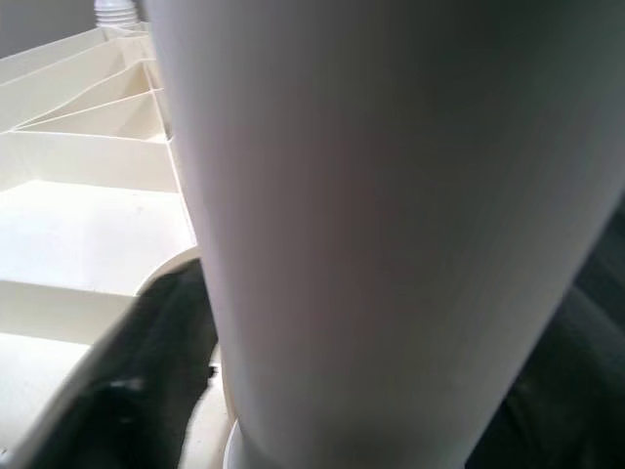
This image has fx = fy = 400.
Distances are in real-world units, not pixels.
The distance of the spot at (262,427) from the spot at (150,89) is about 31.8 centimetres.
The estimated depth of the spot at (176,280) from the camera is 7.1 centimetres.
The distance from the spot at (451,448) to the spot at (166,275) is 5.7 centimetres.
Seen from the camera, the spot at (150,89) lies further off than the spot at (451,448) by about 25.7 centimetres.
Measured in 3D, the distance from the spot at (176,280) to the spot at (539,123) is 6.0 centimetres.
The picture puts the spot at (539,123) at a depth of 4.3 centimetres.
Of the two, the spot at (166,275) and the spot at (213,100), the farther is the spot at (166,275).
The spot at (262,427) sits 6.5 centimetres from the camera.
